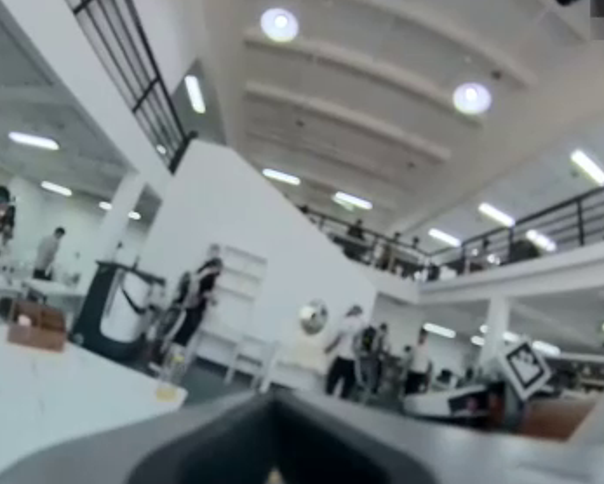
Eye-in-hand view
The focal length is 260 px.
Which of these two is further from the camera: point (322, 141), point (390, 221)?
a: point (322, 141)
b: point (390, 221)
Answer: b
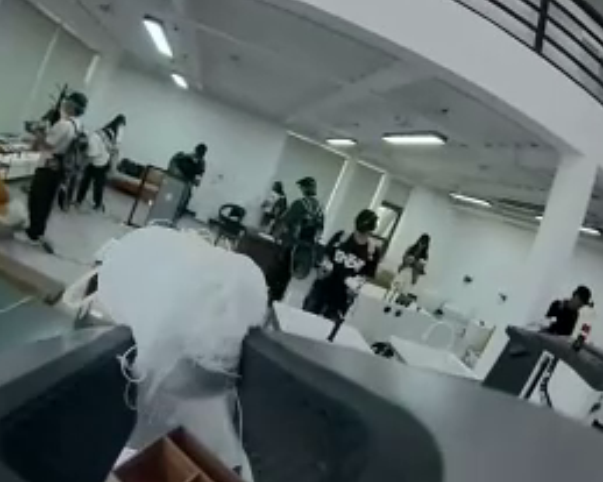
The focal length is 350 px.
Which of these two is further from the camera: point (233, 464), point (427, 196)?
a: point (427, 196)
b: point (233, 464)
Answer: a
